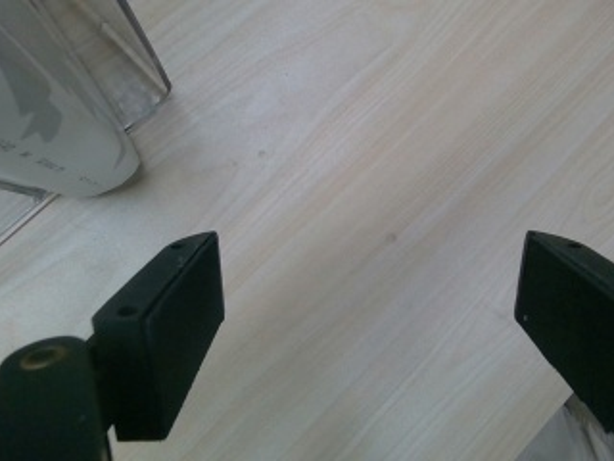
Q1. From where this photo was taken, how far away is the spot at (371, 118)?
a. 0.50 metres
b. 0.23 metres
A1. b

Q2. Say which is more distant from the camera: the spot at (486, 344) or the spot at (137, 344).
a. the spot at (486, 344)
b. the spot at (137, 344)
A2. a

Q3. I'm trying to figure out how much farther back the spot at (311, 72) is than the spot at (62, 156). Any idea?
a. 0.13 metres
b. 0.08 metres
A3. b

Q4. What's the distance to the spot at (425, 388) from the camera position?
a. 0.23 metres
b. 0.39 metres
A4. a

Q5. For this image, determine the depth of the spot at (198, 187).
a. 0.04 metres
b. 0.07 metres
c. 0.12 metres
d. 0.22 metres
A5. d

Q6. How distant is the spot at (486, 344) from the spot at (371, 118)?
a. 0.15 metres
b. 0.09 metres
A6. a

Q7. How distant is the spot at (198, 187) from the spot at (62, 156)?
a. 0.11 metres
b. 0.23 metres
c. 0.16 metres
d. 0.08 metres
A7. d

